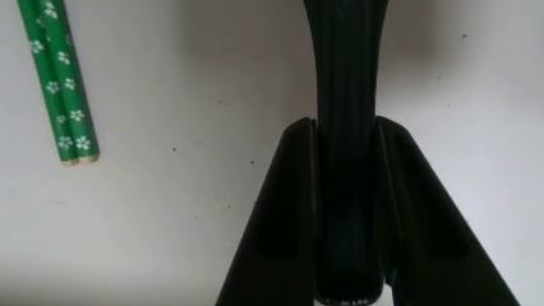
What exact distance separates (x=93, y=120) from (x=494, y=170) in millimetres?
173

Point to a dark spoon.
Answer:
(345, 15)

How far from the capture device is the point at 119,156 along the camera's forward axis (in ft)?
0.620

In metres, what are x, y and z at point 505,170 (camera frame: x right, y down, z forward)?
(0.102, 0.008, 0.172)

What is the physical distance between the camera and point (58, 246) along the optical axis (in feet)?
0.694

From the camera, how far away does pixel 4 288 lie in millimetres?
224

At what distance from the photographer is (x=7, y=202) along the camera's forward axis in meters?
0.203

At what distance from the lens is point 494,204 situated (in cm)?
17.9

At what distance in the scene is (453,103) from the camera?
0.161 m

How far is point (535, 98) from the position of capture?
6.17 inches

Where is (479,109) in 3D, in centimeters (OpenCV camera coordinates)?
(8.4, -1.8, 16.1)

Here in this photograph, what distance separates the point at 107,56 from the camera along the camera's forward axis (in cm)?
17.2

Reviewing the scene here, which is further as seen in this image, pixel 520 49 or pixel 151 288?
pixel 151 288

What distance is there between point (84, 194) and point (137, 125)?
0.145ft

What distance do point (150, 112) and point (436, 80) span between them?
0.118m

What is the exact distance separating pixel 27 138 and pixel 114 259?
0.226ft

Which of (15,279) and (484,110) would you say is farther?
(15,279)
